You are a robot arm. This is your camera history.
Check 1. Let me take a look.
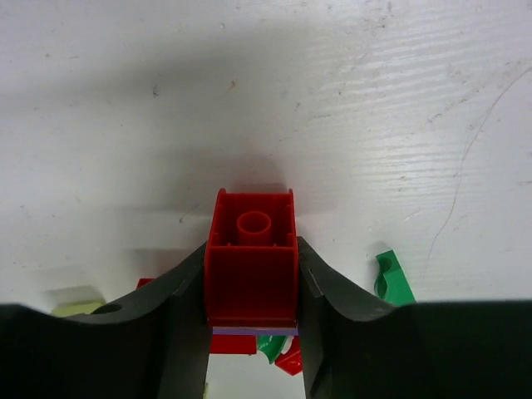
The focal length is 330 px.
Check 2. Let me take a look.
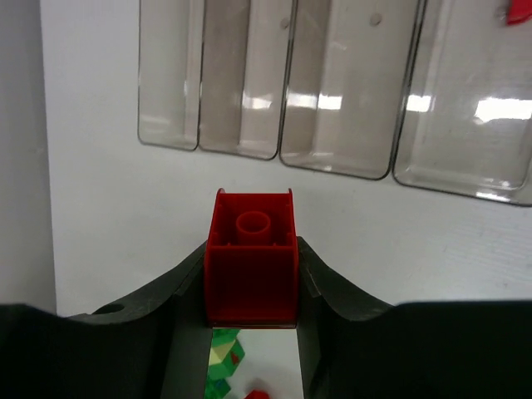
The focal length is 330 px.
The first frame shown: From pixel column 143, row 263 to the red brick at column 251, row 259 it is four inches.
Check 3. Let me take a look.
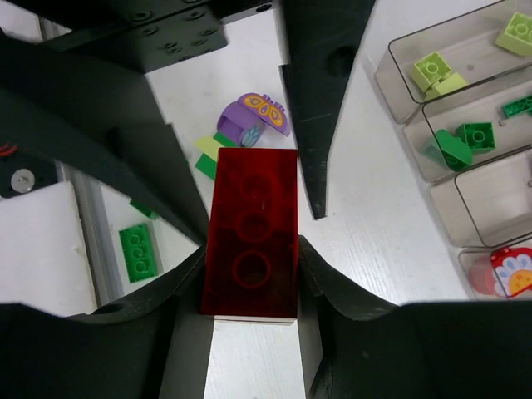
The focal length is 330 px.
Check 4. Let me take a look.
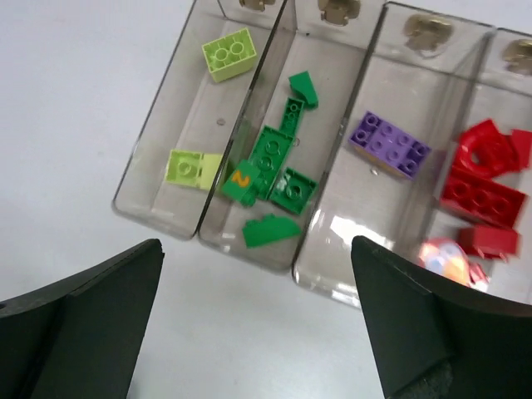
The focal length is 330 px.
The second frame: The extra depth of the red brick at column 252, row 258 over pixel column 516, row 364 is three inches.
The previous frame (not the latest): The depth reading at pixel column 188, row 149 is sixteen inches.
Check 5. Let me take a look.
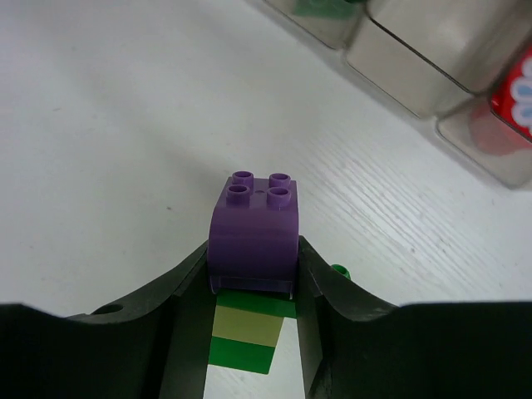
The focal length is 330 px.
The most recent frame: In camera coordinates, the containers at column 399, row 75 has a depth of nine inches.
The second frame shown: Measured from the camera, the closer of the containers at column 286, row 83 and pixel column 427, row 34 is pixel column 427, row 34.
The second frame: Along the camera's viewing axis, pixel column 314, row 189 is eleven inches out.
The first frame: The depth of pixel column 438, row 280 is seven inches.
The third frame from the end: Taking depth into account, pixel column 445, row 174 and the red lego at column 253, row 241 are eleven inches apart.
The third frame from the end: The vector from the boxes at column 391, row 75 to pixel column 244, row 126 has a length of seven inches.
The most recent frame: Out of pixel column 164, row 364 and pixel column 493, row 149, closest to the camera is pixel column 164, row 364.
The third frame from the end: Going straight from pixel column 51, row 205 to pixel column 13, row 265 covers three inches.
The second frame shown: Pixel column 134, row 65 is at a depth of fifteen inches.
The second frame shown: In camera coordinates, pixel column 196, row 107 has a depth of fourteen inches.
